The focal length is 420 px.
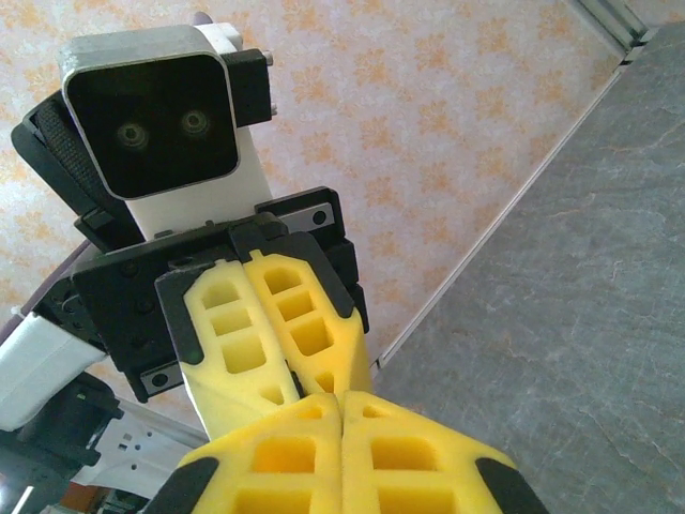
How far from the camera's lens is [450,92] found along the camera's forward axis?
64.1 centimetres

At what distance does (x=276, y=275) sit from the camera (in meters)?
0.131

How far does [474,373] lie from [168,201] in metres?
0.450

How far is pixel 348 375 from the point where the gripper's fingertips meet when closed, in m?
0.013

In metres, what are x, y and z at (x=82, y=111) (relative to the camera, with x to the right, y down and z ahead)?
(-0.070, -0.037, 0.110)

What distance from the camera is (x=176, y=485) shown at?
0.057m

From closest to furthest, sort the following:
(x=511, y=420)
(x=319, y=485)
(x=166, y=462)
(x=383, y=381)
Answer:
(x=319, y=485) < (x=511, y=420) < (x=166, y=462) < (x=383, y=381)

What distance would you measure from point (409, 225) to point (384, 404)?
0.648m

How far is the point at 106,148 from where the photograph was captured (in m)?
0.118

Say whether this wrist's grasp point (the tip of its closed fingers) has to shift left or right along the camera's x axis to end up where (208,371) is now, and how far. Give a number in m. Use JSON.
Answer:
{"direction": "left", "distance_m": 0.035}

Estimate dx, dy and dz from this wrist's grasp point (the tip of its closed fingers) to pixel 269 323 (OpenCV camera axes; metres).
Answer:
(-0.022, -0.016, 0.021)

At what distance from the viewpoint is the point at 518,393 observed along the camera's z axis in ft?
1.430

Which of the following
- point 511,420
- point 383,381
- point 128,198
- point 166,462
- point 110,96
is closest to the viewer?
point 110,96

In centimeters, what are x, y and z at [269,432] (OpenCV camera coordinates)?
(-1.3, 3.1, 7.1)

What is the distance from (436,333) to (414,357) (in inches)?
2.03

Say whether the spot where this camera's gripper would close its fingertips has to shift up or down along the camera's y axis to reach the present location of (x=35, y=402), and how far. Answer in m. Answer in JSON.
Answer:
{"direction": "down", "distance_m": 0.083}

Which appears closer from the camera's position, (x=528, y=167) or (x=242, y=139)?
(x=242, y=139)

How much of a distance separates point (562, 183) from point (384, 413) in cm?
56.3

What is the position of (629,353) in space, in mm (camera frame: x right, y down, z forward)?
(244, 87, 358)

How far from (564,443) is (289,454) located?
1.249ft

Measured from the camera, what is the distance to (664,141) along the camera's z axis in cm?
44.5

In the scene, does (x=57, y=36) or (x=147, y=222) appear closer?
(x=147, y=222)

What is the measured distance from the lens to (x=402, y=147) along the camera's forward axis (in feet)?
2.185

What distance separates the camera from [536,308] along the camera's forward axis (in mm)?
476

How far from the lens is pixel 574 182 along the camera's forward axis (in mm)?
533

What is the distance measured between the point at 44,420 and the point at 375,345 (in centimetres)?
53.6
